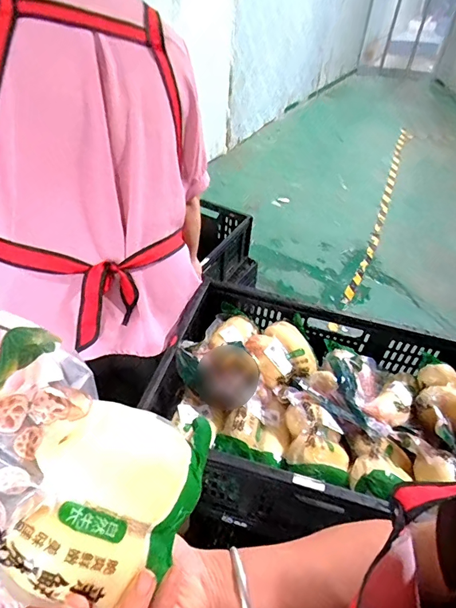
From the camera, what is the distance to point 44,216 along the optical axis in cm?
65.8

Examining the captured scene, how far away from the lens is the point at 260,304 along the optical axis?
894 mm

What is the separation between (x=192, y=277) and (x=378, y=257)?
1.781 meters

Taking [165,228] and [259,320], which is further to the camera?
[259,320]

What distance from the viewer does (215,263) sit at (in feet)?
4.838

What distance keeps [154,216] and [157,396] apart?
13.00 inches

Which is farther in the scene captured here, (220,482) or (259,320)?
(259,320)

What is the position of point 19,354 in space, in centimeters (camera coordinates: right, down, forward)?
(-13.6, 3.3, 27.0)

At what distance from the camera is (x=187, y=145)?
0.839m

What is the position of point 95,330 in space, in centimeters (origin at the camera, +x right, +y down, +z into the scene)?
(-21.9, 4.4, 68.9)

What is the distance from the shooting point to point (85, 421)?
0.952 feet

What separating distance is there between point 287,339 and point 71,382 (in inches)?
22.92

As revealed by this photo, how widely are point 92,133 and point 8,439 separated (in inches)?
19.97

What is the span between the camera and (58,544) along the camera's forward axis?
0.252 meters

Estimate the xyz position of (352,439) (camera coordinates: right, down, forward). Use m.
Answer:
(0.216, 0.235, 0.719)

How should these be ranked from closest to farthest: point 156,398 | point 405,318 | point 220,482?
1. point 220,482
2. point 156,398
3. point 405,318

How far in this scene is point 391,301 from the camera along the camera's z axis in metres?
2.115

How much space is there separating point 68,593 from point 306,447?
0.458 m

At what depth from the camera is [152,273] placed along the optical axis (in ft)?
2.487

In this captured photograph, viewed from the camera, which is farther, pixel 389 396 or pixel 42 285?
pixel 389 396

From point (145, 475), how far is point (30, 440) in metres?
0.083

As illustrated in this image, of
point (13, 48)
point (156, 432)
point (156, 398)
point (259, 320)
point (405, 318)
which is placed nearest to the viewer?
point (156, 432)

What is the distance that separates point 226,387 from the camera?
77.9 centimetres
